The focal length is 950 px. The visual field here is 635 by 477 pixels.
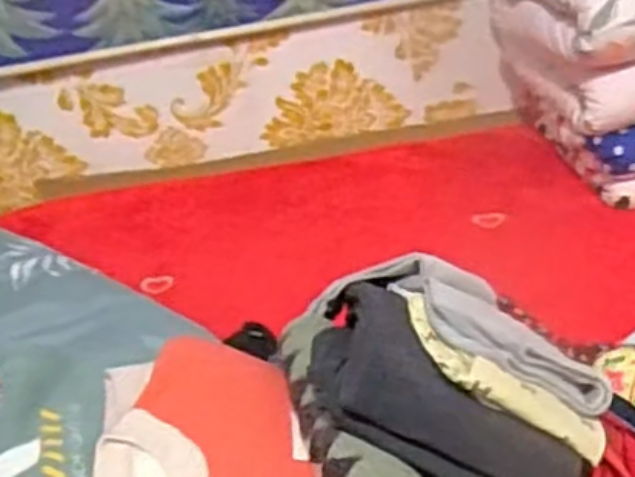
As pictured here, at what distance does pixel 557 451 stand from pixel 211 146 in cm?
134.0

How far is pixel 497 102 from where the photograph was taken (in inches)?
81.57

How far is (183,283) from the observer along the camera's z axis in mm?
1690

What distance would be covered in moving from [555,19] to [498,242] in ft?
1.262

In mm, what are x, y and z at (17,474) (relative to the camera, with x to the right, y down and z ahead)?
(-280, 223, 904)

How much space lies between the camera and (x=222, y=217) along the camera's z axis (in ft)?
6.263

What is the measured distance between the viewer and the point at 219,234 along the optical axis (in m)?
1.844

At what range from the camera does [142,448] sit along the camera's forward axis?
90.7cm

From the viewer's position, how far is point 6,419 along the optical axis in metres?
0.955

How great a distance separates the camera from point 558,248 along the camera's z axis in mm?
1564

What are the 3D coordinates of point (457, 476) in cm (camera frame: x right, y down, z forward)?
(12.8, 21.5, 84.1)

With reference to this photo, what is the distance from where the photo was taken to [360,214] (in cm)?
183.3

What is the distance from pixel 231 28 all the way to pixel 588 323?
95.4 cm

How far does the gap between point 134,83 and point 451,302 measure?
1.215 m

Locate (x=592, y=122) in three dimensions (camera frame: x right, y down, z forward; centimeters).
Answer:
(47.6, -19.7, 163.6)

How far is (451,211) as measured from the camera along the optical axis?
1764 millimetres
